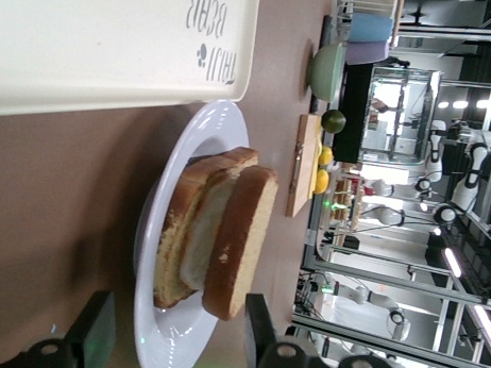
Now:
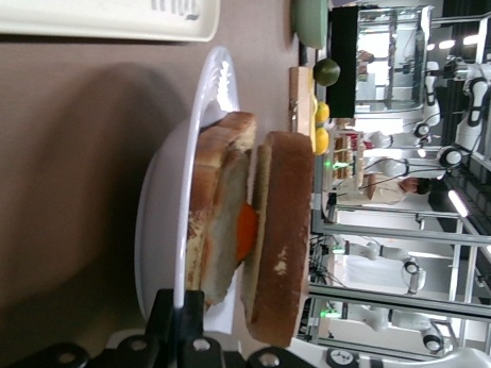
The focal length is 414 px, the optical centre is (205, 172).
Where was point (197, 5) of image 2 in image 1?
[234, 73]
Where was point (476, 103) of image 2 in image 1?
[475, 167]
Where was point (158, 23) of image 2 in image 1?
[208, 89]
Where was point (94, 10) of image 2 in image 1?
[175, 84]
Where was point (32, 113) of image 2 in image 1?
[137, 145]
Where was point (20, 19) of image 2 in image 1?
[142, 94]
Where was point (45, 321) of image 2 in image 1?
[122, 267]
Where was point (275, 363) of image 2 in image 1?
on the gripper
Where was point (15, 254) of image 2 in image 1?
[117, 223]
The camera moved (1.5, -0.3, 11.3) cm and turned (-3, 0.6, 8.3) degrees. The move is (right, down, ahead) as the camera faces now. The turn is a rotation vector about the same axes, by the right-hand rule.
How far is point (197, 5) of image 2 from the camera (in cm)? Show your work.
In image 1: (234, 73)
Lens distortion: small
Without the rotation = (234, 73) rotated by (3, -0.6, -8.3) degrees = (214, 47)
Disparity in y = 47 − 5 = 42 px
Pixels from centre = 47 − 172 = -125 px
Depth = (focal length × move down − pixels from centre × move ahead) / disparity = (414 × (-0.3) − (-125) × 11.3) / 42 = (-124.2 − (-1412.5)) / 42 = 1288.3 / 42 = 30.7 cm
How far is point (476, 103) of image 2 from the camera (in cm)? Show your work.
In image 1: (475, 167)
Lens distortion: small
Without the rotation = (475, 167) rotated by (3, -0.6, -8.3) degrees = (465, 107)
Disparity in x = 465 − 476 = -11 px
Pixels from centre = 465 − 205 = 260 px
Depth = (focal length × move right − pixels from centre × move ahead) / disparity = (414 × 1.5 − 260 × 11.3) / (-11) = (621 − 2938) / (-11) = -2317 / (-11) = 210.6 cm
